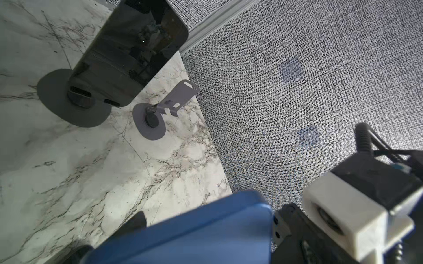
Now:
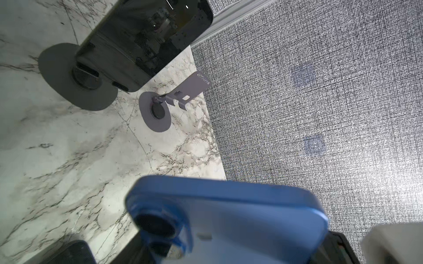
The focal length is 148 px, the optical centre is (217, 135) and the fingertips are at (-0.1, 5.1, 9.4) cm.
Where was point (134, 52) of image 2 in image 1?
[127, 65]
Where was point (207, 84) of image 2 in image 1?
[195, 90]
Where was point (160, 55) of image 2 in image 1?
[153, 64]
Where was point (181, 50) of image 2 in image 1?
[167, 61]
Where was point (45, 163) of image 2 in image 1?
[50, 179]
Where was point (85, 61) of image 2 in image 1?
[79, 81]
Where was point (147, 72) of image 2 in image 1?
[141, 84]
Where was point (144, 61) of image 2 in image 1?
[138, 73]
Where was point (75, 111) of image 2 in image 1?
[73, 129]
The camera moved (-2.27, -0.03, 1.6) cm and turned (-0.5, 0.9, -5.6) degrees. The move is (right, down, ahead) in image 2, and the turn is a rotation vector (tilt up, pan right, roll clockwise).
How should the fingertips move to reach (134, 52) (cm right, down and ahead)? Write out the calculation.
In image 1: (127, 65)
Lens distortion: small
Corrected for the turn = (127, 65) rotated by (0.5, -0.9, 5.6) degrees = (131, 54)
Parallax in x = 131 - 134 = -3 px, too small to triangulate
Estimated depth ≈ 16.8 cm
Right of the camera ≈ -9.5 cm
Down from the camera ≈ -8.9 cm
Offset = (right, down, depth) - fingertips = (-9.5, -8.9, 16.8) - (-0.1, 5.1, 9.4) = (-9.4, -14.0, 7.4) cm
Would closing now pinch that exact spot? no
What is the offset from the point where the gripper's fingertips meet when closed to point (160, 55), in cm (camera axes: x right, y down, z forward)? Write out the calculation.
In image 1: (153, 64)
Lens distortion: small, but non-square pixels can throw off triangulation
Estimated depth ≈ 18.3 cm
Right of the camera ≈ -7.1 cm
Down from the camera ≈ -9.3 cm
Offset = (right, down, depth) - fingertips = (-7.1, -9.3, 18.3) - (-0.1, 5.1, 9.4) = (-7.0, -14.4, 8.9) cm
Would closing now pinch that exact spot? no
